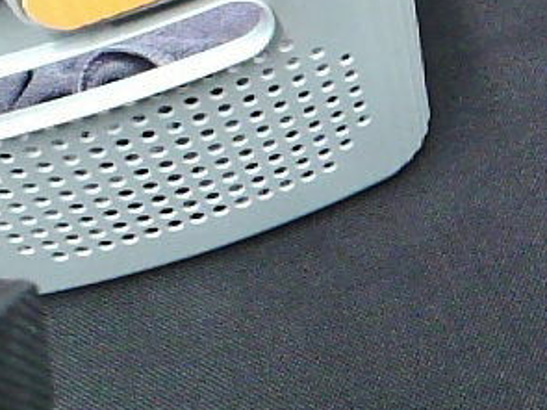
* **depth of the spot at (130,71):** 380 millimetres
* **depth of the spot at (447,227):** 420 millimetres
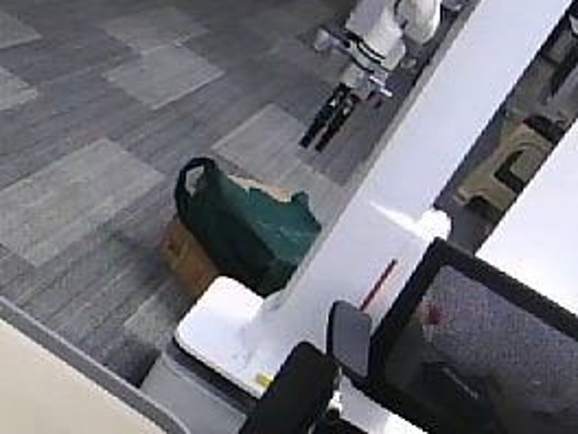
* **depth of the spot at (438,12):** 2163 millimetres
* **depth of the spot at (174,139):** 3844 millimetres
